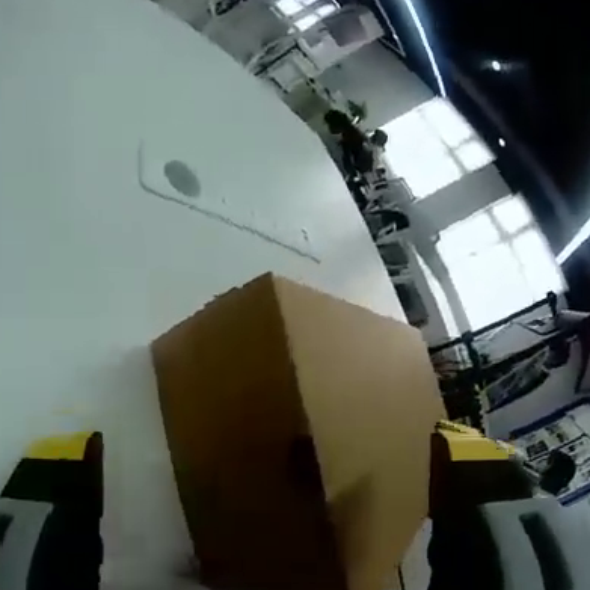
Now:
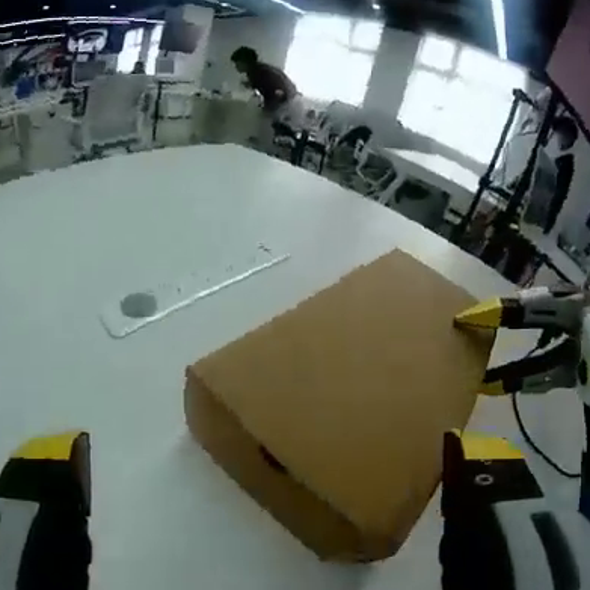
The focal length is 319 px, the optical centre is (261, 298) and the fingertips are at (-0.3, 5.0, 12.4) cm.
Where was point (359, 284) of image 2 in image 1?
[374, 325]
